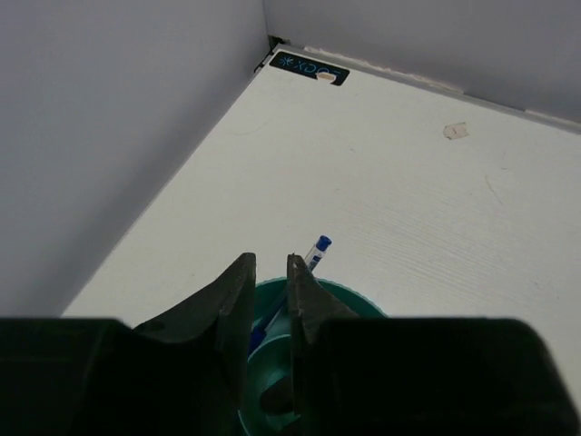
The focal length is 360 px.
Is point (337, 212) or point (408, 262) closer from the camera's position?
point (408, 262)

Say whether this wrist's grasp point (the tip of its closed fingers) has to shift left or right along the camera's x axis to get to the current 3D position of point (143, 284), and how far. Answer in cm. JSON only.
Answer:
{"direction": "left", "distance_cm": 13.3}

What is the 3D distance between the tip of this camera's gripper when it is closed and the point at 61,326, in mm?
116

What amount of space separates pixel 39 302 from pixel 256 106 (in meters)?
0.331

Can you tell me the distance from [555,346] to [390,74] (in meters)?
0.367

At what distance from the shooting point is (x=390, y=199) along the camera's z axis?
1.239 ft

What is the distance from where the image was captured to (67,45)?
0.958 ft

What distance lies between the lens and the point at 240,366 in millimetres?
99

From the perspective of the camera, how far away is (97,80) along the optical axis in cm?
32.7

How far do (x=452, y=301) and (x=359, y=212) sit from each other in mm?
122

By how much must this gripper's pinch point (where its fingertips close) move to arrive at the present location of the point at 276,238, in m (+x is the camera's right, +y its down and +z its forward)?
(-0.002, 0.001, 0.216)

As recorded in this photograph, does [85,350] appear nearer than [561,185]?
Yes

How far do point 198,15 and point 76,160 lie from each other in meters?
0.214

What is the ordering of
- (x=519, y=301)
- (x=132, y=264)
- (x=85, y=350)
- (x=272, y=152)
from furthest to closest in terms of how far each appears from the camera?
(x=272, y=152) → (x=132, y=264) → (x=519, y=301) → (x=85, y=350)

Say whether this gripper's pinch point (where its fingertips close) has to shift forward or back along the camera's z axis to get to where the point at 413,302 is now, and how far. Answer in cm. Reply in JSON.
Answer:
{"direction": "forward", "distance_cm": 17.3}

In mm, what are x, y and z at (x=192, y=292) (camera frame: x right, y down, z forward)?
(-89, 69, 344)

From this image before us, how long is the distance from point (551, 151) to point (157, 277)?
446 millimetres

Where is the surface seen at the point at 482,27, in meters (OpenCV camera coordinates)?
(0.221, -0.215, 0.392)

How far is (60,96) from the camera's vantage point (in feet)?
0.994

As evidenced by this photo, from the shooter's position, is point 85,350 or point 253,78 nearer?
point 85,350

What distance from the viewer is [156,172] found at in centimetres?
43.2

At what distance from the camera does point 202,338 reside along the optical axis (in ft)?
0.202

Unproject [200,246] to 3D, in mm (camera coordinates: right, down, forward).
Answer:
(-86, 26, 368)

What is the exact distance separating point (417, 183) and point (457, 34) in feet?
0.618

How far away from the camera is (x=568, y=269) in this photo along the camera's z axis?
0.325 metres

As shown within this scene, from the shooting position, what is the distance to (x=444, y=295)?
12.73 inches

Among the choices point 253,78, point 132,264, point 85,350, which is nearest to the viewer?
point 85,350
